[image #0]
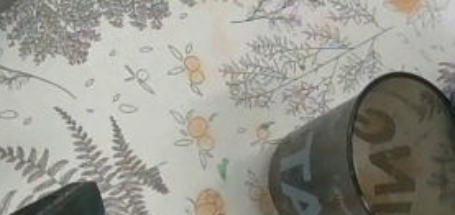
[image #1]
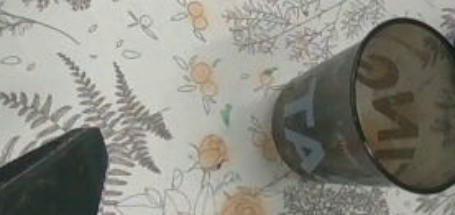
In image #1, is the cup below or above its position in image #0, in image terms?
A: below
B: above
B
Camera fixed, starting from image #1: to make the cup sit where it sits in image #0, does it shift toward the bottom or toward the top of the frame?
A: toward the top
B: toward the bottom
B
